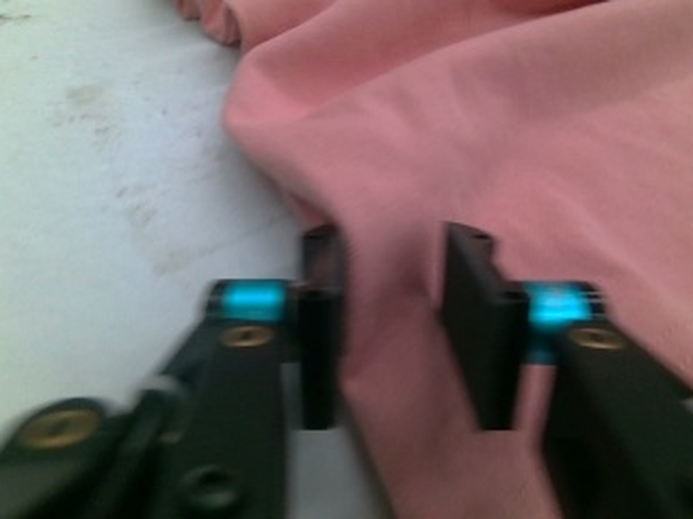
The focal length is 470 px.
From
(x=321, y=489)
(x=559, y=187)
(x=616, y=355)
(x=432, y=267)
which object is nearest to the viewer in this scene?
(x=616, y=355)

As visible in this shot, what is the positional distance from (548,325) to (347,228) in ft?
0.150

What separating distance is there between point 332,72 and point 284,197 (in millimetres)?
57

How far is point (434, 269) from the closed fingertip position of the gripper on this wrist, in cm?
1.1

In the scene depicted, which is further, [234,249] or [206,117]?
[206,117]

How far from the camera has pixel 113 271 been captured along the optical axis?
0.373 feet

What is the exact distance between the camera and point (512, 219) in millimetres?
123

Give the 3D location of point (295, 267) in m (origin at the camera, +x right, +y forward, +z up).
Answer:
(-0.011, 0.106, -0.002)

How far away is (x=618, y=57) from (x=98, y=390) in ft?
0.632

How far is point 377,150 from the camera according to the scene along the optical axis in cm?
12.1

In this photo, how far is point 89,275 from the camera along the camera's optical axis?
4.44 inches

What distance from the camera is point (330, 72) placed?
0.148 m

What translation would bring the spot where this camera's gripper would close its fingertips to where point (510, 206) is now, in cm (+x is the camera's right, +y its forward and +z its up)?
(3.3, 1.3, 2.2)

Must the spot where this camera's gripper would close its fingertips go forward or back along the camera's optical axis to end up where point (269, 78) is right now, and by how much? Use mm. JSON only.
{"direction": "forward", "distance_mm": 25}

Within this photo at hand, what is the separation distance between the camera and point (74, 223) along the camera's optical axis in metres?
0.120

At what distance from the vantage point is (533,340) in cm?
7.7

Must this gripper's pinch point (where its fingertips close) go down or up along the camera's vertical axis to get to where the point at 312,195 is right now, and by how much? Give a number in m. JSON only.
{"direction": "up", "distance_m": 0.022}

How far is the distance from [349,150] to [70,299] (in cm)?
7.5

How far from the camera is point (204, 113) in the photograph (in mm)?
142

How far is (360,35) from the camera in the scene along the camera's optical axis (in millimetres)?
153

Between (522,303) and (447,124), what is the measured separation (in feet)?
0.250

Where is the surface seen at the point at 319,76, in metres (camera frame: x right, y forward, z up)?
(-0.008, 0.146, 0.057)

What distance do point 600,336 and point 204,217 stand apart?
9.5cm

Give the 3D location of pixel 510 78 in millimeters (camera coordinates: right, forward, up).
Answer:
(54, 153, 59)

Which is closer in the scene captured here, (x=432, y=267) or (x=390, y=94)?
(x=432, y=267)

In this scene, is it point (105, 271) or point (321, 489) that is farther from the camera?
point (105, 271)

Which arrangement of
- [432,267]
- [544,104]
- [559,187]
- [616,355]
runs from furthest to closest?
[544,104] → [559,187] → [432,267] → [616,355]
